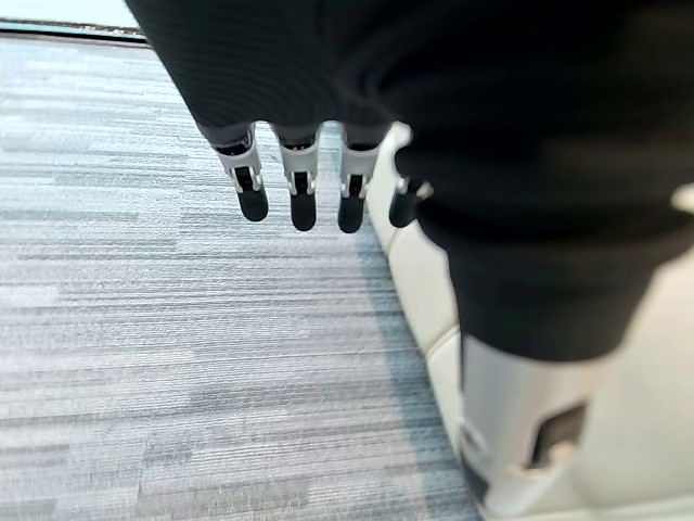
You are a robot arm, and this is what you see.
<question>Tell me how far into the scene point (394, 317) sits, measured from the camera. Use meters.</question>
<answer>0.600 meters.</answer>
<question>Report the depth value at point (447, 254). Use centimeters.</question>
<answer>6.7 centimeters.</answer>
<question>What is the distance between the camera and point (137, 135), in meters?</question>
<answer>0.756 meters.</answer>
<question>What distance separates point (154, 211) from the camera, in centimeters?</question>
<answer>64.2 centimeters.</answer>
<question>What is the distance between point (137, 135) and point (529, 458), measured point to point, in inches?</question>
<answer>36.4 inches.</answer>
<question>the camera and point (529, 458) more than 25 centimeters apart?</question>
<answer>No.</answer>
